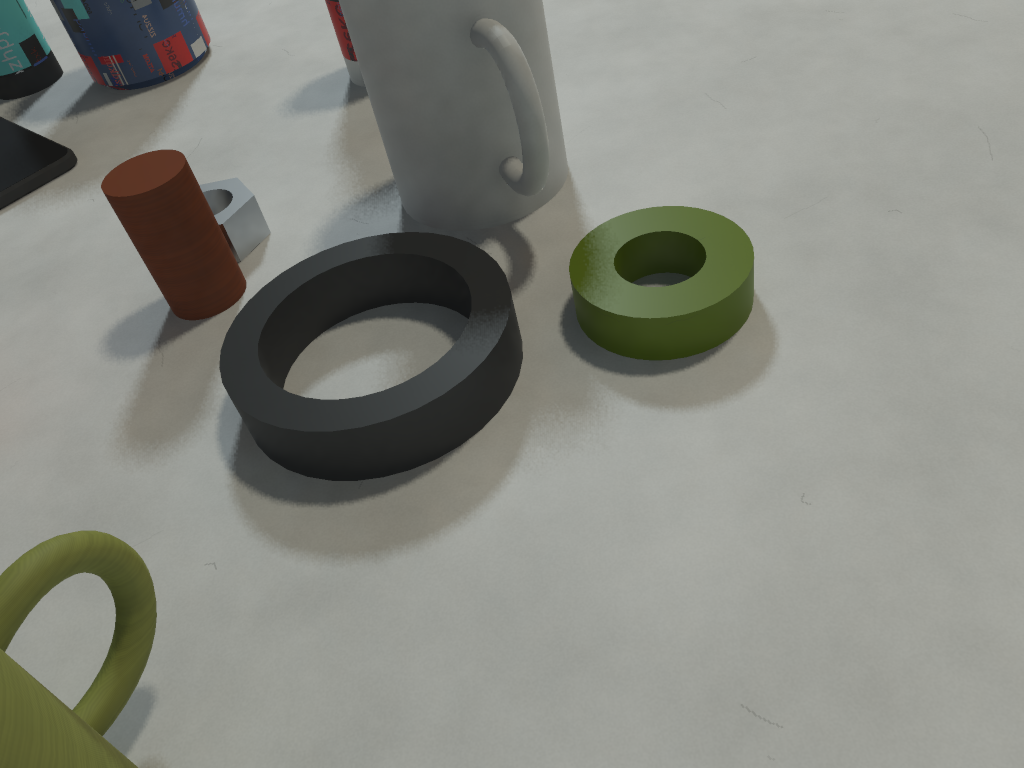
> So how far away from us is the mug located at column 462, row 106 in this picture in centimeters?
About 34 centimetres from the camera.
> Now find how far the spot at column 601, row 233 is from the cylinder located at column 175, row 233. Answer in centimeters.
Straight line: 16 centimetres.
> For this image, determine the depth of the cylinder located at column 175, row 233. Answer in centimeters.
I'd say 34 centimetres.
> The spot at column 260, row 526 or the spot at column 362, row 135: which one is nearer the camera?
The spot at column 260, row 526 is the nearer one.
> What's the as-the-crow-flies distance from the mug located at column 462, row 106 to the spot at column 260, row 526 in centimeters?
approx 17 centimetres
